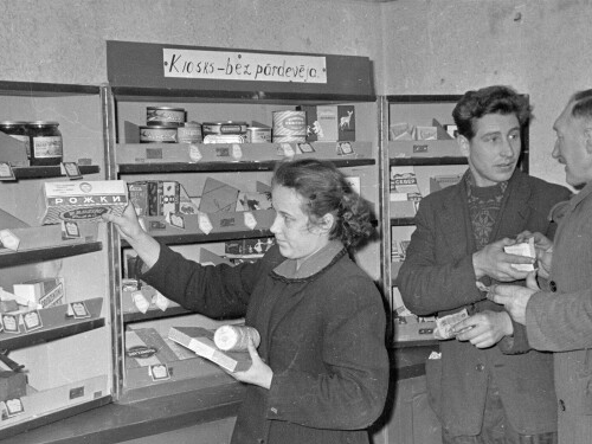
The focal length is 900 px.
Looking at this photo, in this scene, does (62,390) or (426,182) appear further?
(426,182)

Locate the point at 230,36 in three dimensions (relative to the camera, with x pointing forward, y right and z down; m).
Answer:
(4.54, -0.33, -0.93)

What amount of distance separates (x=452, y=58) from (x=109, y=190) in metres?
2.36

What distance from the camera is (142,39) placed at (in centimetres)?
419

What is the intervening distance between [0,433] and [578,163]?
215cm

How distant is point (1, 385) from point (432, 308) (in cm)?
160

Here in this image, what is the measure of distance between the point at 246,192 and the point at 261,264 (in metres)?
1.20

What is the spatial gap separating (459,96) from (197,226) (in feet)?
4.79

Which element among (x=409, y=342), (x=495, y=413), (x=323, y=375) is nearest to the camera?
(x=323, y=375)

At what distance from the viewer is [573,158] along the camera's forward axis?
2.96 metres

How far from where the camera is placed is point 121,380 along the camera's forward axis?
11.7ft

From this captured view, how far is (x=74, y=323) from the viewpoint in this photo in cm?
338

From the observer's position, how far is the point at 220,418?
356 centimetres

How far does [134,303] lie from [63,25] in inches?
49.5

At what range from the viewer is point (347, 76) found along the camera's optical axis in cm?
421

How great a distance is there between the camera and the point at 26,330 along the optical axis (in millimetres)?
3219

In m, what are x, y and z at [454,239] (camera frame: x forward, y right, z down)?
(3.47, 0.61, 0.07)

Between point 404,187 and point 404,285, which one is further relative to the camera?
point 404,187

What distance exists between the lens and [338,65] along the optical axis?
420cm

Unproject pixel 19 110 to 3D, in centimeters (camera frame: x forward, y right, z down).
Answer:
(361, -110, -44)

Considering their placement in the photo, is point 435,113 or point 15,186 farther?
point 435,113

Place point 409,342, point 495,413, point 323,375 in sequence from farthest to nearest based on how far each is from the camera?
point 409,342, point 495,413, point 323,375

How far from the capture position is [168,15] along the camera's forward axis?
429 centimetres
